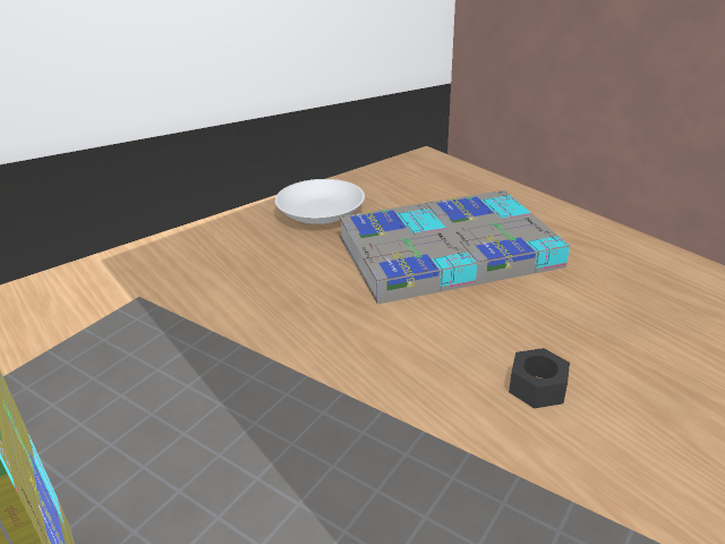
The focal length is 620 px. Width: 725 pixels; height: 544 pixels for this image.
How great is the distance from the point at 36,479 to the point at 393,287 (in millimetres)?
324

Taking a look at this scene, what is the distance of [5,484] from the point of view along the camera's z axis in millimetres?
218

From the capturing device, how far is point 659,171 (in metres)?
0.665

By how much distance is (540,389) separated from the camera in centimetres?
42.8

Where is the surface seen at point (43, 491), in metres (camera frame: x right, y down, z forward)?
(-0.153, 0.105, 0.298)

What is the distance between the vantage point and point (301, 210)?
0.701m

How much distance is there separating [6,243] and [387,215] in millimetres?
2395

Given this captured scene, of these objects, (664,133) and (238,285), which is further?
(664,133)

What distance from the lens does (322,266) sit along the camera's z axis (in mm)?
605

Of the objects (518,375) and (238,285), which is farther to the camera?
(238,285)

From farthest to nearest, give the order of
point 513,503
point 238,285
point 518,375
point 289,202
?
point 289,202
point 238,285
point 518,375
point 513,503

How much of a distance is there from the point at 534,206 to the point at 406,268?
226 mm

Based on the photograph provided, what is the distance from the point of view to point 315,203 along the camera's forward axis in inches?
28.16

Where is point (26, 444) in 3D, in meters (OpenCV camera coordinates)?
(-0.160, 0.083, 0.296)

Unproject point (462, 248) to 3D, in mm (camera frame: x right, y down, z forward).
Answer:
(94, -22, 580)

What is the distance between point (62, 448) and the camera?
1.362 feet

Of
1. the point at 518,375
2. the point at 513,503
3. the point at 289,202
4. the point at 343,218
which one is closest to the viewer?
the point at 513,503

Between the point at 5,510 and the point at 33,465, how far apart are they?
77mm

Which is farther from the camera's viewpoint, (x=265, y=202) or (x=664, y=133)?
(x=265, y=202)

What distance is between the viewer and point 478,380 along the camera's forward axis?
46.3cm

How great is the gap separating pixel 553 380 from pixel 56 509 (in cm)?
31.6

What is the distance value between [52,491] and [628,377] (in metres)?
0.389

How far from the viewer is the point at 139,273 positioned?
0.603 m
